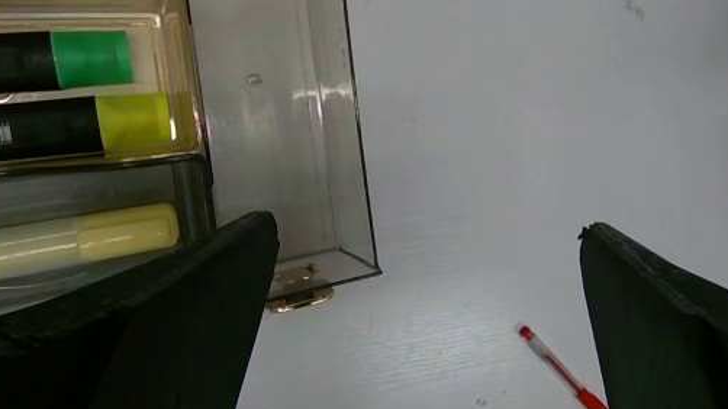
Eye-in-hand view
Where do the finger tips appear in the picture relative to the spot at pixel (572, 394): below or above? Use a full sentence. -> The finger tips appear above the spot at pixel (572, 394) in the picture.
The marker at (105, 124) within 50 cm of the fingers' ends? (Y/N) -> Y
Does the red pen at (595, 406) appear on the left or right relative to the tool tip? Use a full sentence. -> To grasp the red pen at (595, 406), the jaws have to slide right.
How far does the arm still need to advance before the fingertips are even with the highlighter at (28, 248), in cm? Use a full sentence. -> Measured along the approach axis, the fingertips are short of the highlighter at (28, 248) by 5.3 cm.
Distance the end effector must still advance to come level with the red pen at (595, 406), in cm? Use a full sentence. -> To be level with the red pen at (595, 406), the gripper must still advance 6.4 cm.
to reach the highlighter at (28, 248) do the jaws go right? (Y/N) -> N
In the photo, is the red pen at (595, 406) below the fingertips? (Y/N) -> Y.
